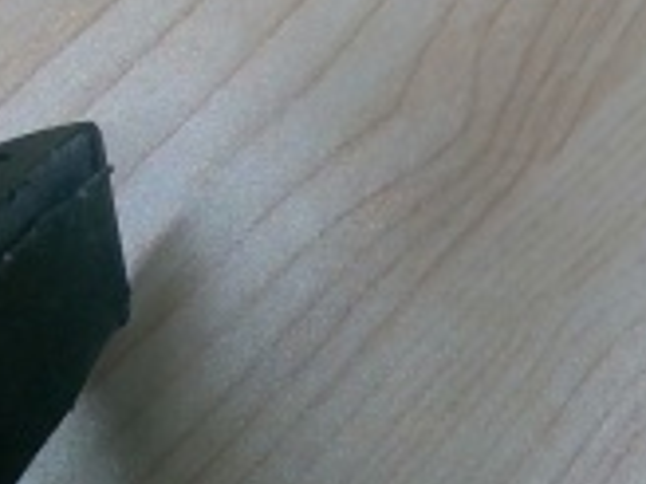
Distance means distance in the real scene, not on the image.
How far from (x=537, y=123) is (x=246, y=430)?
0.051m

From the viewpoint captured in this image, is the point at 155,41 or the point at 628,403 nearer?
the point at 628,403

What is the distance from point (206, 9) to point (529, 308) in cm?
6.0

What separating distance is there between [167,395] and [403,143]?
0.133 feet

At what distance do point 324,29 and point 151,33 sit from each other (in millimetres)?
23

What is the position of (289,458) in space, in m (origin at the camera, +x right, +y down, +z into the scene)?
(-0.003, 0.024, 0.099)

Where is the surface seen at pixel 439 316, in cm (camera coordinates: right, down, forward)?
(1.4, 0.9, 10.1)

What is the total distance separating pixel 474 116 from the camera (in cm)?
10.7

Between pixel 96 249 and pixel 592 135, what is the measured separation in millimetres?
59

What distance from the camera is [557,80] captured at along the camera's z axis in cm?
10.7

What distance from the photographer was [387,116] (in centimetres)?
10.9

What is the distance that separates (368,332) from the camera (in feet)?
0.332

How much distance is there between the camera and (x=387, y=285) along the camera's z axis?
0.103 m

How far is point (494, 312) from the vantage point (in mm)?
100

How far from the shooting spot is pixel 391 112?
10.9cm

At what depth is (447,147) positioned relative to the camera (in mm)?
107

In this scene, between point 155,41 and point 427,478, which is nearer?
point 427,478

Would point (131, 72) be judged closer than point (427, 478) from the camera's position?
No

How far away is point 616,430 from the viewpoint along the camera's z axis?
9.3 centimetres

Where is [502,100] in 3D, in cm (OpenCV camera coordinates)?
(2.3, -1.8, 10.7)
